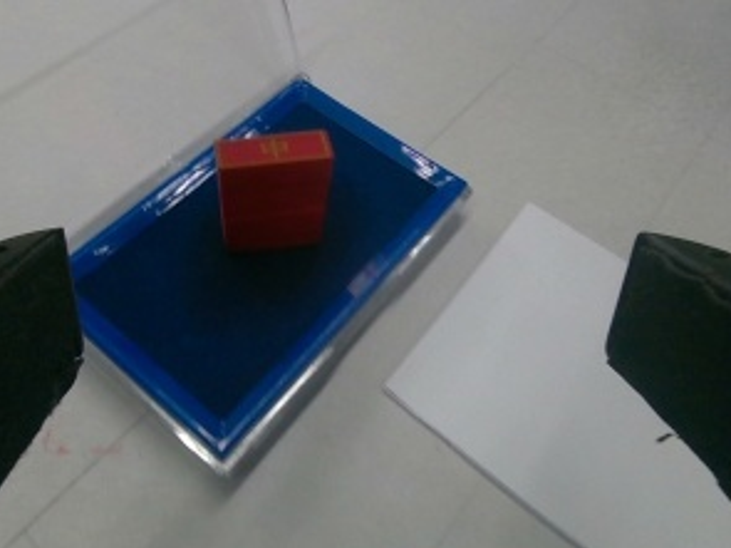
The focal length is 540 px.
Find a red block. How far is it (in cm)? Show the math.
Location: (273, 189)
Edge pixels: (218, 196), (329, 186)
Apparent size = √((329 - 218)² + (196 - 186)²) = 111 px
True size ≈ 3.3 cm
Distance from the camera = focal length × true size / apparent size = 540 × 3.3 / 111 = 16.1 cm
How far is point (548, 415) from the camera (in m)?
0.176
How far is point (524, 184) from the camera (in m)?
0.224
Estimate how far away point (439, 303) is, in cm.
19.4
